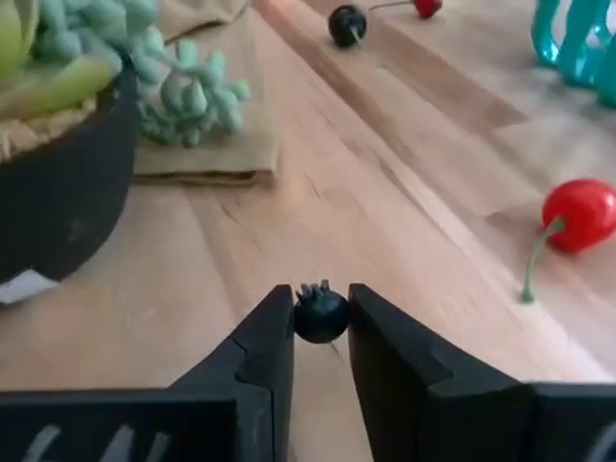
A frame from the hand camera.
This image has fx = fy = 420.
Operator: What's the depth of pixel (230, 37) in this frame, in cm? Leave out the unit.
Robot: 26.4
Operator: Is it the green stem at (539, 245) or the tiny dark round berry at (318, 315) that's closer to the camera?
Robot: tiny dark round berry
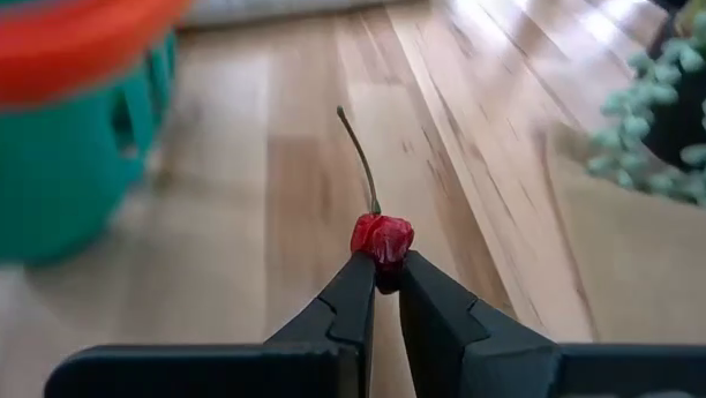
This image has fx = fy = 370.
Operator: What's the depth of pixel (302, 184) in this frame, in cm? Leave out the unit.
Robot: 16.1
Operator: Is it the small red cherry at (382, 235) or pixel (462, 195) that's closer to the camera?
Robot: small red cherry at (382, 235)
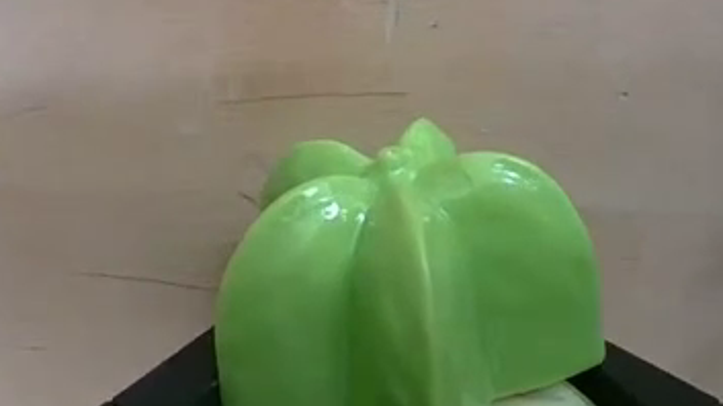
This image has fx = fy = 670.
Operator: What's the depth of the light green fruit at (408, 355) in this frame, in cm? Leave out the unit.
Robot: 7.5
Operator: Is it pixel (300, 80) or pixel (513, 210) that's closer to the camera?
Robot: pixel (513, 210)
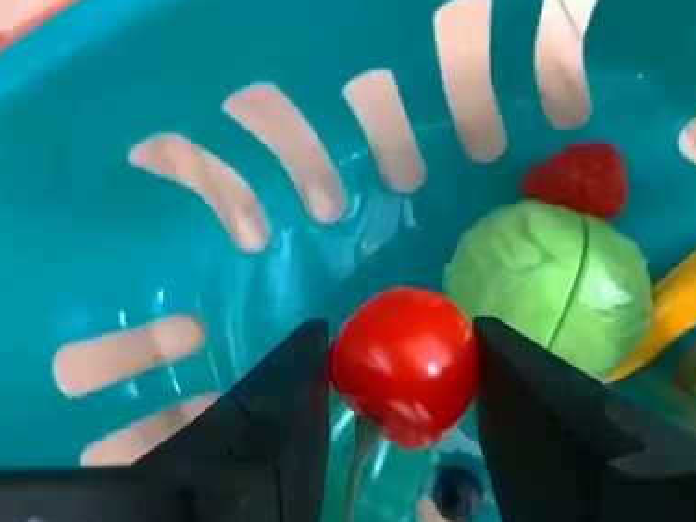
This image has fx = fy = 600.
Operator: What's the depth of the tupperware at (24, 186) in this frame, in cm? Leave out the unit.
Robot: 12.4
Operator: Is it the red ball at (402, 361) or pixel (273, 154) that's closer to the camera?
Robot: red ball at (402, 361)
